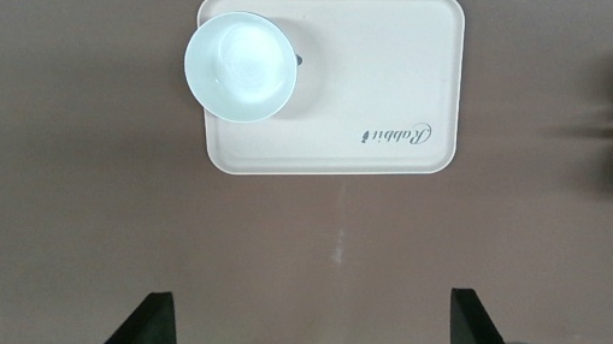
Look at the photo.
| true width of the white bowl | 12.0 cm |
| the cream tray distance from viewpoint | 56.0 cm |
